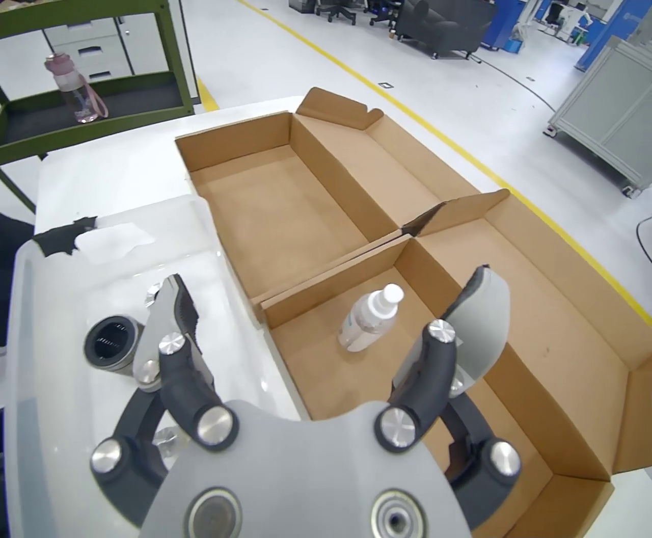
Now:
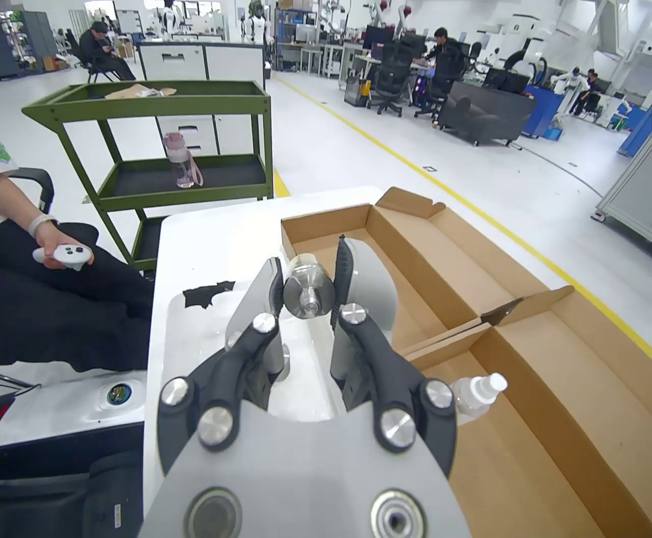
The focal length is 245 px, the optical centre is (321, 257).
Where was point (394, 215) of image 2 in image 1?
[319, 125]
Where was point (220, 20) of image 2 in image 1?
out of view
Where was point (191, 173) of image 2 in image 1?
[90, 103]
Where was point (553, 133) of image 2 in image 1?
[514, 45]
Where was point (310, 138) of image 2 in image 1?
[247, 54]
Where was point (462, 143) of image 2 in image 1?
[421, 55]
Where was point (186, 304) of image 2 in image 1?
[45, 253]
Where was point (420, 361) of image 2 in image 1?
[337, 282]
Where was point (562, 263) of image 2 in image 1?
[512, 180]
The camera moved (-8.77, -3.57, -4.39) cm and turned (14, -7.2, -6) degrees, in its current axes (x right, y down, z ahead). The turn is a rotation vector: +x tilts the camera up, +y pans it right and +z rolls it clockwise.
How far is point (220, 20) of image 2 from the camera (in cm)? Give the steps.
Same point in image 1: out of view, so can't triangulate
Depth ~ 421.8 cm
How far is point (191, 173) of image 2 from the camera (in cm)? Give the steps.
Same point in image 1: (90, 103)
Lens distortion: too large to triangulate
Depth ~ 99.2 cm
